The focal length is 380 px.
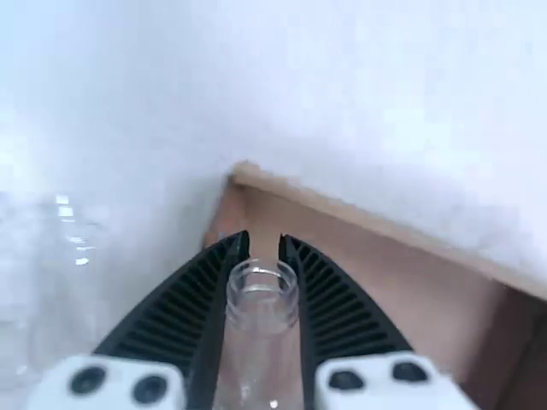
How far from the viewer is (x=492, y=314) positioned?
7.44 inches

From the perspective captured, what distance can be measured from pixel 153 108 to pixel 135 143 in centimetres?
2.1

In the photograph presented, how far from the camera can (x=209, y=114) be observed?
0.198m

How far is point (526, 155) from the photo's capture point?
18.4 cm

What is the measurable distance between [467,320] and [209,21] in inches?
7.73

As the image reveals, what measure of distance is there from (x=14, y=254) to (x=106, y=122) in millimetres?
90

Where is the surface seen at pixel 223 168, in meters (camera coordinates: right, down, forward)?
(-0.029, -0.019, 0.199)

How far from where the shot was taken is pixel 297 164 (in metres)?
0.195

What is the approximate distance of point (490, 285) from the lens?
7.41 inches

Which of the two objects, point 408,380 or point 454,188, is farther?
point 454,188

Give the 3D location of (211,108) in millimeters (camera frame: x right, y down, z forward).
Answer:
(-35, -49, 198)

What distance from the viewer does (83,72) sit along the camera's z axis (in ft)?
0.666

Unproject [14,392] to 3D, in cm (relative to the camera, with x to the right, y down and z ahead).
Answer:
(-15.1, 10.7, 21.8)

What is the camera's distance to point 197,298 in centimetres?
10.3

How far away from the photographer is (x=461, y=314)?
0.191 metres

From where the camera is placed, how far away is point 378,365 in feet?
0.253

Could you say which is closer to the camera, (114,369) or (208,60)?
(114,369)

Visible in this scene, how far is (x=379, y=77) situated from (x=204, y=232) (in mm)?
117

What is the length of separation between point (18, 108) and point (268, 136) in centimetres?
13.7

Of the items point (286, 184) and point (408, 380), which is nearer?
point (408, 380)

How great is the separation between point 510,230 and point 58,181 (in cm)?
23.3
